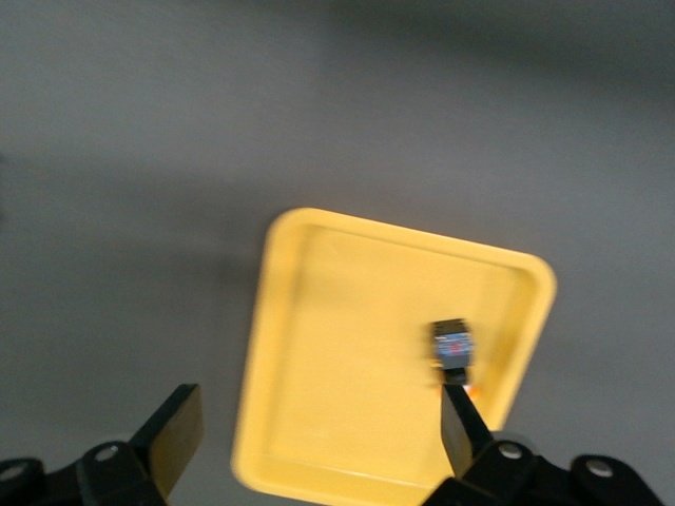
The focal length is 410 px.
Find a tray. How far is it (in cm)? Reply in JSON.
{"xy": [359, 348], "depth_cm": 42.6}
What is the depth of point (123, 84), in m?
0.362
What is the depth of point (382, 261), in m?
0.397
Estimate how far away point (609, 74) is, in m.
0.342
